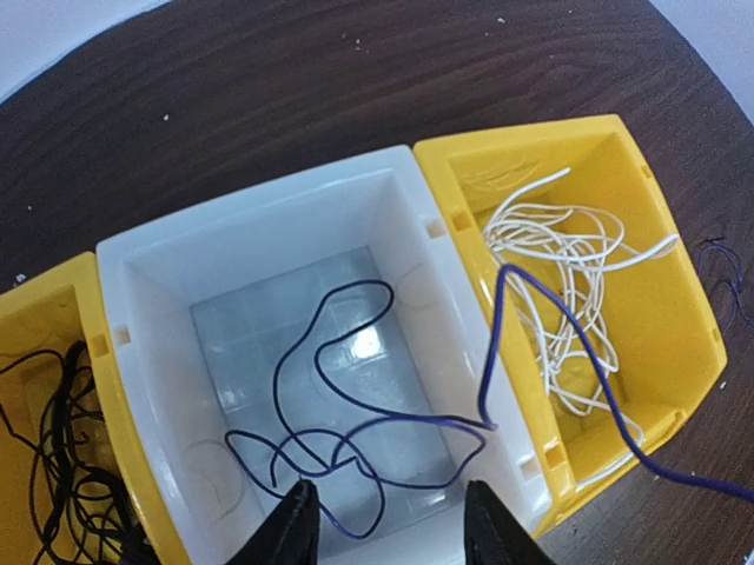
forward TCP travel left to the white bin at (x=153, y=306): 5.4cm
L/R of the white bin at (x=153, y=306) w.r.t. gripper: Left
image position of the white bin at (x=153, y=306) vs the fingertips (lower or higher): Higher
